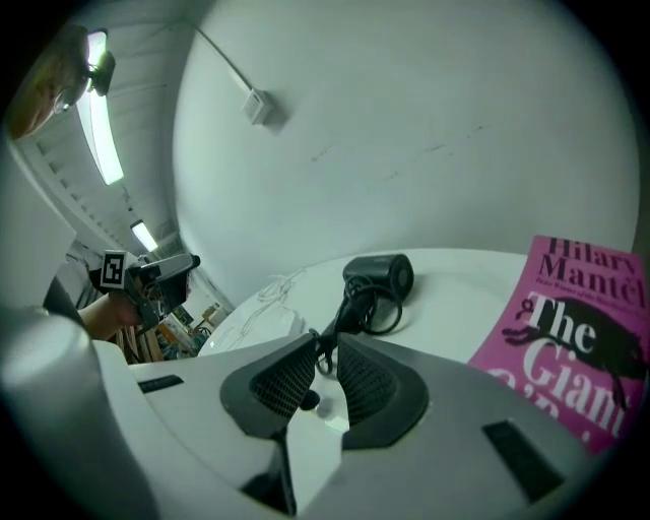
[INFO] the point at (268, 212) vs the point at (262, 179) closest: The point at (262, 179).
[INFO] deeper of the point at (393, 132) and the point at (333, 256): The point at (333, 256).
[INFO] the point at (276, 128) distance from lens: 15.1 inches.
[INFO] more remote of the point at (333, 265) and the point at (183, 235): The point at (183, 235).
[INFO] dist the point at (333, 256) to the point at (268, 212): 13.5 inches.
